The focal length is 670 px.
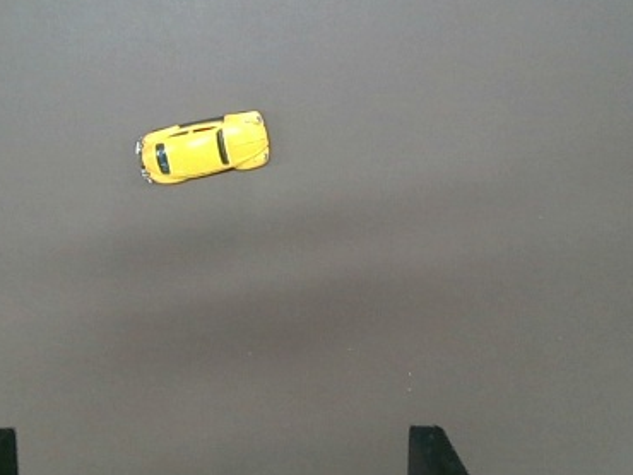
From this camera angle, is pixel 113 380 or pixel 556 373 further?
pixel 556 373

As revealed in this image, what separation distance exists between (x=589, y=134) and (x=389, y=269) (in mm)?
210

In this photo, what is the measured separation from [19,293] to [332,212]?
0.940ft

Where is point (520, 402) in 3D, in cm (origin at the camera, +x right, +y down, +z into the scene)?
(19.0, 15.4, 65.5)

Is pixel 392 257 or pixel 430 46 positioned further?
pixel 392 257

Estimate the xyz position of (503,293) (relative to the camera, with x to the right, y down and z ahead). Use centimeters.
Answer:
(16.8, 4.9, 62.5)

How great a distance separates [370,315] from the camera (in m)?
0.616

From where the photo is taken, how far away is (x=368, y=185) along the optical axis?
1.918ft

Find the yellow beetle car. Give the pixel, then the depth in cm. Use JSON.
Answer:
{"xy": [201, 147], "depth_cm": 53.0}

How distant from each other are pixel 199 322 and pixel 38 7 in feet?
0.995

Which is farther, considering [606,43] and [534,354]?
[534,354]

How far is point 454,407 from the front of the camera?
648mm

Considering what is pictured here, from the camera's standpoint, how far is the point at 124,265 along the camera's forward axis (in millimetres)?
577

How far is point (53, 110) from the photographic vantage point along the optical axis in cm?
53.5

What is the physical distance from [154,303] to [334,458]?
8.97 inches

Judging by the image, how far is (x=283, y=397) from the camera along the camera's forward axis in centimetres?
62.7

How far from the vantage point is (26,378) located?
1.944 feet

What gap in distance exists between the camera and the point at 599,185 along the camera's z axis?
609 mm
